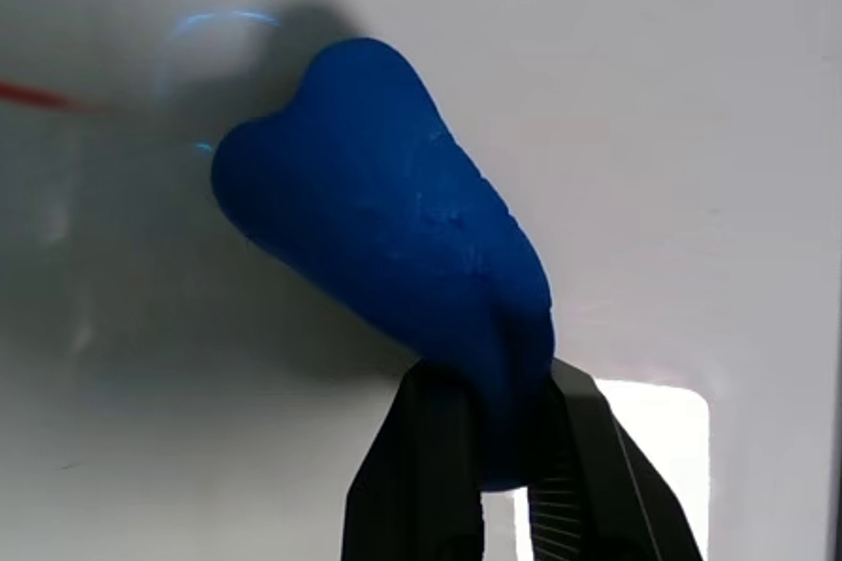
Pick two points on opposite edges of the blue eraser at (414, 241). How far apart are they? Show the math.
Actual size ≈ 6.0 cm
Edges: (285, 107), (546, 378)
Size in pixels = √((546 - 285)² + (378 - 107)²) = 376 px
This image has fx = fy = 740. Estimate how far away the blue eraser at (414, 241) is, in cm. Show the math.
Distance = focal length · actual size / size in pixels = 740 · 6.0 / 376 = 11.8 cm
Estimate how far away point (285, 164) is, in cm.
11.4
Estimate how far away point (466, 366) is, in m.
0.12
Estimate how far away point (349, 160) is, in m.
0.11
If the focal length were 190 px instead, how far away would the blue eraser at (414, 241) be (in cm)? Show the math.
Distance = focal length · actual size / size in pixels = 190 · 6.0 / 376 = 3.0 cm
